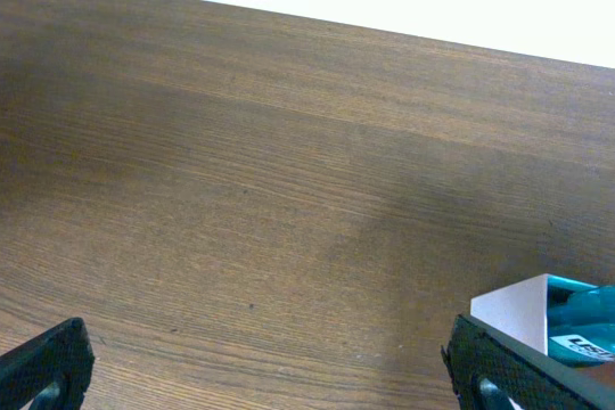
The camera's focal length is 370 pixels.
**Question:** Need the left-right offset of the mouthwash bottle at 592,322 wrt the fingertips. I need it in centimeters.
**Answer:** Right by 18.1 cm

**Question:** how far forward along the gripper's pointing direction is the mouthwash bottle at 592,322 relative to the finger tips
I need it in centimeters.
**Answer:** Around 8.6 cm

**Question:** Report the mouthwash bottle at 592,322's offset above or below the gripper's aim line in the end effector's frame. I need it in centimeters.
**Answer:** Down by 7.8 cm

